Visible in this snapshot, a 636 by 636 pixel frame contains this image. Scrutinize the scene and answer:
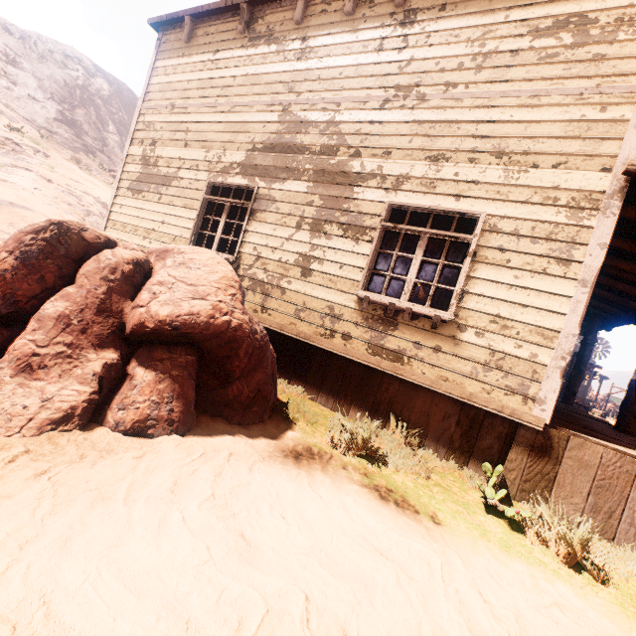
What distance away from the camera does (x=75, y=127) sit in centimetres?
3269

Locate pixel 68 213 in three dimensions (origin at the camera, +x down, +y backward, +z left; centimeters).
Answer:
(-520, -1576, 1238)

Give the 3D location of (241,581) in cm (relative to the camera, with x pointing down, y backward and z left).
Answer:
(135, -163, 39)

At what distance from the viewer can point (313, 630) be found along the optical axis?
59.7 inches

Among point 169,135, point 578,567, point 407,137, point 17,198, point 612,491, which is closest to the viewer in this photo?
point 578,567

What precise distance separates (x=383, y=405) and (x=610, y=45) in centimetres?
538

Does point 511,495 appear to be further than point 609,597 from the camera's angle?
Yes

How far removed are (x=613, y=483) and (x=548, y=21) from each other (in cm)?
576

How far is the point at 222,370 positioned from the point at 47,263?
1.95 metres

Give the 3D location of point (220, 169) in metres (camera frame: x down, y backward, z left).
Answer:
(-3.09, -6.61, 2.03)

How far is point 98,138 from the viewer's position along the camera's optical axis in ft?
116

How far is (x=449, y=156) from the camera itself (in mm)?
4582

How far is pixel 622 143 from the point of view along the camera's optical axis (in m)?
3.70

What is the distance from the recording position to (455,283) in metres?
4.50

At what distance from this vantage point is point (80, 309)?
2.91 metres

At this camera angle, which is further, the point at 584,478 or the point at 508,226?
the point at 508,226

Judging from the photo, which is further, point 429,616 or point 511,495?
point 511,495

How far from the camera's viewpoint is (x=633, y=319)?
730cm

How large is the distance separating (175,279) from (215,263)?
63cm

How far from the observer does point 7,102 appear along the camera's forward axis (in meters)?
27.9

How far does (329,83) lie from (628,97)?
167 inches

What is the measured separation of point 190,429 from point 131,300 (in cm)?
144

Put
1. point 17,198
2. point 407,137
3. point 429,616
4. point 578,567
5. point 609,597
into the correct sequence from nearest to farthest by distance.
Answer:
point 429,616, point 609,597, point 578,567, point 407,137, point 17,198
